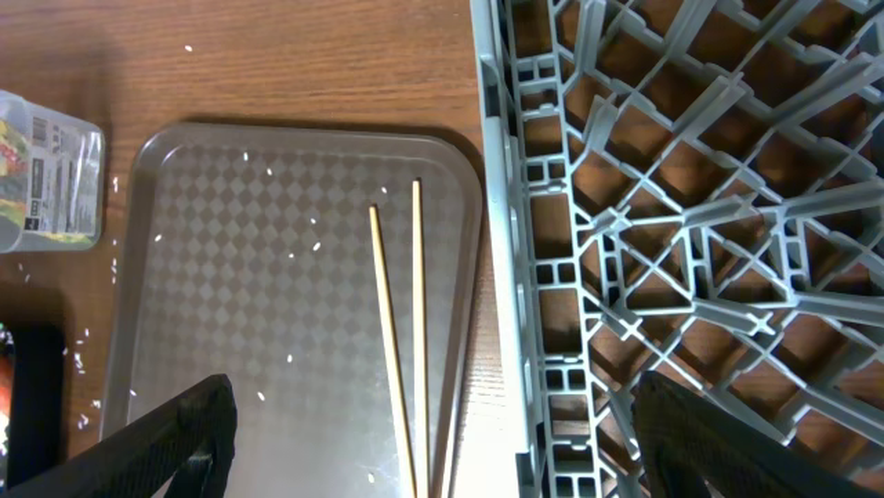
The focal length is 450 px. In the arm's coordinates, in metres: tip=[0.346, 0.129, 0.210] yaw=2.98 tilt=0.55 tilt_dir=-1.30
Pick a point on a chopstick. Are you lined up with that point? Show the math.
Chopstick: pixel (388, 327)
Spot straight below the gripper: (502, 338)
Error right in the picture ~ -0.092 m
Error up in the picture ~ -0.008 m, after correcting for the viewing angle (in raw pixels, the point is above the landing spot)
Picture right, in the arm's axes = (cos(yaw), sin(yaw)) = (cos(2.98), sin(2.98)) = (-0.987, 0.161)
Picture up, in the arm's axes = (-sin(yaw), cos(yaw)) = (-0.161, -0.987)
Move = error right * picture right + error up * picture up = -0.092 * (-0.987, 0.161) + (-0.008) * (-0.161, -0.987) = (0.092, -0.007) m
New position = tip + move = (0.346, 0.129) + (0.092, -0.007) = (0.438, 0.122) m
Distance to move = sqrt(0.092**2 + (-0.007)**2) = 0.092 m
Lined up (within 0.02 m)? 0.092 >= 0.02, so no
